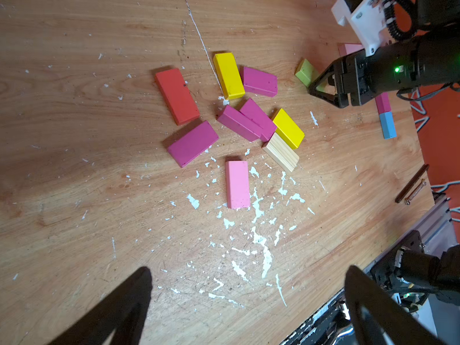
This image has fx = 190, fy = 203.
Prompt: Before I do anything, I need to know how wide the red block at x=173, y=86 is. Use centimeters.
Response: 3.1

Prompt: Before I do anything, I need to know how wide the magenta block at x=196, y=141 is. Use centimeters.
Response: 2.7

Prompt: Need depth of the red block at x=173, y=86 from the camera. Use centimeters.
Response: 23.5

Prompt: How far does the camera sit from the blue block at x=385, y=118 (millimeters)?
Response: 439

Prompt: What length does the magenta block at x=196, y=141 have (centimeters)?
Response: 6.0

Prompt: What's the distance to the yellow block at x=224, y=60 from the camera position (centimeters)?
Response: 26.9

